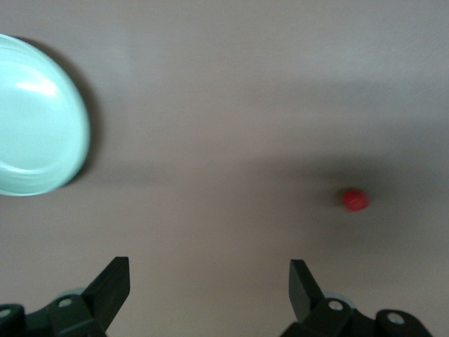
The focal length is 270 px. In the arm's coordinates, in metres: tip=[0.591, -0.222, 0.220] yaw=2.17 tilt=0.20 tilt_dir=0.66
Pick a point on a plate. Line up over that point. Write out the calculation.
Plate: at (34, 119)
Going straight down, the gripper lands at: (216, 169)
Error right in the picture ≈ -0.232 m
Error up in the picture ≈ 0.076 m
Picture right, in the arm's axes = (cos(yaw), sin(yaw)) = (cos(2.17), sin(2.17)) = (-0.564, 0.826)
Picture up, in the arm's axes = (-sin(yaw), cos(yaw)) = (-0.826, -0.564)
Move = error right * picture right + error up * picture up = -0.232 * (-0.564, 0.826) + 0.076 * (-0.826, -0.564) = (0.068, -0.234) m
New position = tip + move = (0.591, -0.222) + (0.068, -0.234) = (0.659, -0.456) m
Length of the move = sqrt(0.068^2 + (-0.234)^2) = 0.244 m
Lined up already (within 0.02 m)? 0.244 >= 0.02, so no
